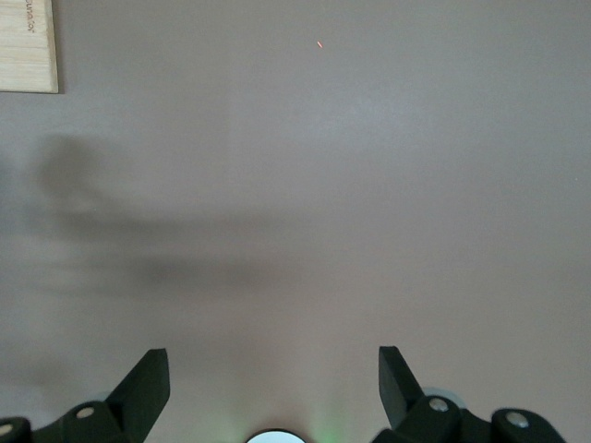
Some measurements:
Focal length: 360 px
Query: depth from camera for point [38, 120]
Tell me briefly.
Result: I'd estimate 22.6 inches.
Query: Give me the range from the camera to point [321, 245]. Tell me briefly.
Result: Estimated at 24.1 inches.
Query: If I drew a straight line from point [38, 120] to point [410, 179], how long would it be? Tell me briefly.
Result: It's about 24.2 inches.
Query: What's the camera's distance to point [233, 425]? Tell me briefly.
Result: About 26.7 inches from the camera.
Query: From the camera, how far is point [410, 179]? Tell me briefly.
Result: The camera is 23.2 inches from point [410, 179].
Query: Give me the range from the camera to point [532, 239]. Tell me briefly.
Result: Approximately 23.9 inches.
